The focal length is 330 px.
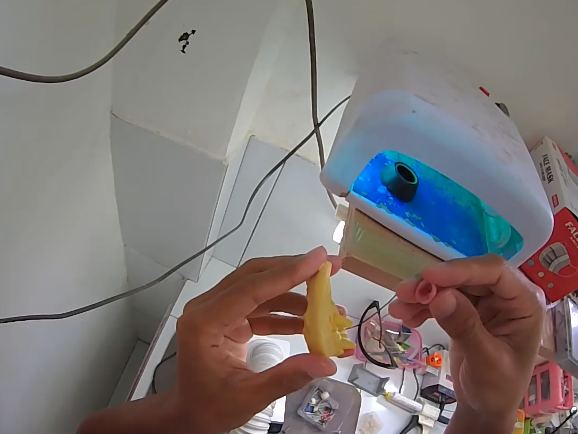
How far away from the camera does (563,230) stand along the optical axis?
23.7cm

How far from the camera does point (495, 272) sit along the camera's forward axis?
0.474ft

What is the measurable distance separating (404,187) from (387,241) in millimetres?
51

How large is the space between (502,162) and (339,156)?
0.118 m

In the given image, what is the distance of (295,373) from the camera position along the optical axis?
15.6 centimetres

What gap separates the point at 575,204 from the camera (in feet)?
0.787

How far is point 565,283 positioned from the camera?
0.259 m

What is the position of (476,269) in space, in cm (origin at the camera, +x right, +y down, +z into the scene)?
(9.5, 2.6, 14.5)

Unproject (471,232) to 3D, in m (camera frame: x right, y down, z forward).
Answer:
(0.171, 0.013, 0.273)

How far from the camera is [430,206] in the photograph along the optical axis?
27.3 centimetres

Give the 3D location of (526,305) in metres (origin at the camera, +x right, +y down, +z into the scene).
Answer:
(0.134, 0.048, 0.143)

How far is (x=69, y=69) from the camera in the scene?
1.119 ft

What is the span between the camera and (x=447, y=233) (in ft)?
0.843

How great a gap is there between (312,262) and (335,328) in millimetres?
38

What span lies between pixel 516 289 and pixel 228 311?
15.9cm

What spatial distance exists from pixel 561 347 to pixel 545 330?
0.028m

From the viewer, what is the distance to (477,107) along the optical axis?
24.1 centimetres
